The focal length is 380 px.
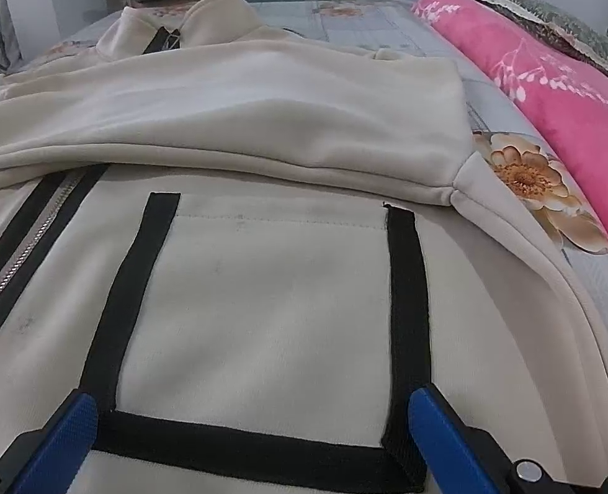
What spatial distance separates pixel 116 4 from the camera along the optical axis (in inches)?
61.38

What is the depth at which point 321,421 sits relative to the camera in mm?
110

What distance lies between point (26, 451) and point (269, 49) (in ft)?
0.976

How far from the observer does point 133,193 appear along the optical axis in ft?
0.578

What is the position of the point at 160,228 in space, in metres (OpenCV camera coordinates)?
(-0.063, -0.009, 0.160)

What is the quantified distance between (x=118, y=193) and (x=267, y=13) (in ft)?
1.593

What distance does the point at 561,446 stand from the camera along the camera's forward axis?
9.9 centimetres

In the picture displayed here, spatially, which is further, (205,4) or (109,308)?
(205,4)

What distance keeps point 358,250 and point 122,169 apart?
133mm

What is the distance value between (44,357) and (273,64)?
0.238 m

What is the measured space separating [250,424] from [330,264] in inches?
2.76

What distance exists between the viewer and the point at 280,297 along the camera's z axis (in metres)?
0.140

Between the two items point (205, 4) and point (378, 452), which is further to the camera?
point (205, 4)

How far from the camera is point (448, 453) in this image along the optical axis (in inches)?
3.29

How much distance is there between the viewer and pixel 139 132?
0.186m

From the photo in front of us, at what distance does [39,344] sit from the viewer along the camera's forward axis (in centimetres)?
11.1

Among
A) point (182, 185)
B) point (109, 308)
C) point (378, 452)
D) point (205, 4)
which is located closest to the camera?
point (378, 452)

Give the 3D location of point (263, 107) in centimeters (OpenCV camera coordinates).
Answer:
(-2.0, -7.5, 19.6)

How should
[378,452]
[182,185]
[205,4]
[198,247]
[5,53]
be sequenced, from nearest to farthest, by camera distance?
[378,452]
[198,247]
[182,185]
[205,4]
[5,53]

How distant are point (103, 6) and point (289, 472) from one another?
2214 millimetres

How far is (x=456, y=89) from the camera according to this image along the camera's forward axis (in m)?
0.255

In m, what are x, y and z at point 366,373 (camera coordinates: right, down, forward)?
(0.022, 0.042, 0.121)
